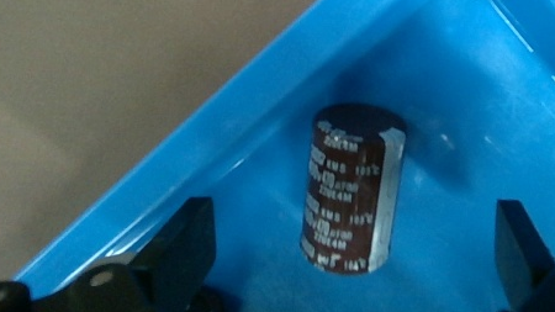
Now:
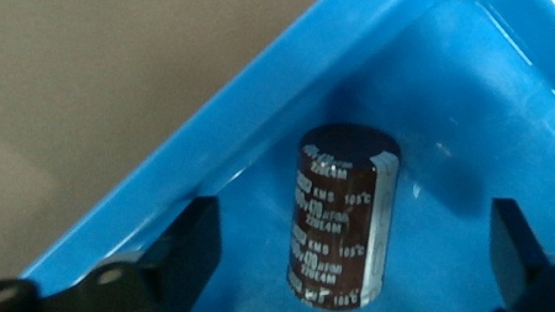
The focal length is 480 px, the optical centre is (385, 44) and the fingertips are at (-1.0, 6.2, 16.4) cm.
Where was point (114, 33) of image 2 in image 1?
[140, 17]
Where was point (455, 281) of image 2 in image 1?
[458, 254]
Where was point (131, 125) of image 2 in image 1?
[155, 102]
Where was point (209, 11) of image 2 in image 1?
out of view
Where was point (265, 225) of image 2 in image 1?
[280, 195]
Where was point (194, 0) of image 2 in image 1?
out of view
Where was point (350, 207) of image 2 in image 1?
[360, 178]
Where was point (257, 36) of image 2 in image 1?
[273, 20]
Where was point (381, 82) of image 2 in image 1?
[389, 64]
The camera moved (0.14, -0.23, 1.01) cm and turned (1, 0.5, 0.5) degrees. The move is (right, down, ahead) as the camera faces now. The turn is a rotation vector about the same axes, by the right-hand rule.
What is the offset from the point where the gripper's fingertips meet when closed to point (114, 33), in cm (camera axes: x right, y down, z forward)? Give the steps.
Match in image 1: (140, 17)
Lens distortion: small
Corrected for the turn = (140, 17) rotated by (-1, -0.5, -0.5) degrees = (135, 27)
Disparity in x = 135 − 114 = 21 px
Pixels from centre = 135 − 385 = -250 px
Depth = (focal length × move right − pixels from centre × move ahead) ÷ disparity = (480 × 0.14 − (-250) × 1.01) ÷ 21 = (67.2 − (-252.5)) ÷ 21 = 319.7 ÷ 21 = 15.2 cm
Right of the camera = (x − centre x) × depth ÷ focal length = (114 − 385) × 15.2 ÷ 480 = -8.6 cm
Down from the camera = (y − centre y) × depth ÷ focal length = (33 − 44) × 15.2 ÷ 480 = -0.3 cm
From the fingertips = (right, down, depth) − fingertips = (-8.6, -0.3, 15.2) − (-1.0, 6.2, 16.4) = (-7.6, -6.5, -1.2) cm
Is that point where the fingertips would close? no
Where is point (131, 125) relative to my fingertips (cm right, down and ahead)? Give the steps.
Match in image 1: (155, 102)
Lens distortion: small
Corrected for the turn = (155, 102) rotated by (-1, -0.5, -0.5) degrees = (150, 113)
Disparity in x = 150 − 131 = 19 px
Pixels from centre = 150 − 385 = -235 px
Depth = (focal length × move right − pixels from centre × move ahead) ÷ disparity = (480 × 0.14 − (-235) × 1.01) ÷ 19 = (67.2 − (-237.35)) ÷ 19 = 304.55 ÷ 19 = 16.0 cm
Right of the camera = (x − centre x) × depth ÷ focal length = (131 − 385) × 16.0 ÷ 480 = -8.5 cm
Down from the camera = (y − centre y) × depth ÷ focal length = (125 − 44) × 16.0 ÷ 480 = 2.7 cm
From the fingertips = (right, down, depth) − fingertips = (-8.5, 2.7, 16.0) − (-1.0, 6.2, 16.4) = (-7.5, -3.5, -0.4) cm
Is that point where the fingertips would close? no
